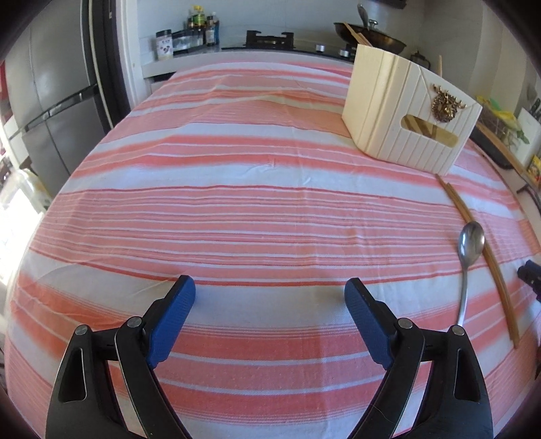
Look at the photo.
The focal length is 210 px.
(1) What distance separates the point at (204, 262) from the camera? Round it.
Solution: Along the camera's viewing axis, the point at (204, 262) is 12 cm out.
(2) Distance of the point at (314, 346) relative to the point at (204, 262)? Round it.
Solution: The real-world distance between the point at (204, 262) and the point at (314, 346) is approximately 8 cm.
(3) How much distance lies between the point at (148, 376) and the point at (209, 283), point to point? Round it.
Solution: A straight line from the point at (148, 376) to the point at (209, 283) would be 7 cm long.
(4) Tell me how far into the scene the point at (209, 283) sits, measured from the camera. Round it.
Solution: The camera sees the point at (209, 283) at a depth of 12 cm.
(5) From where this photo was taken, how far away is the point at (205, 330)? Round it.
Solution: The range from the camera to the point at (205, 330) is 10 cm.
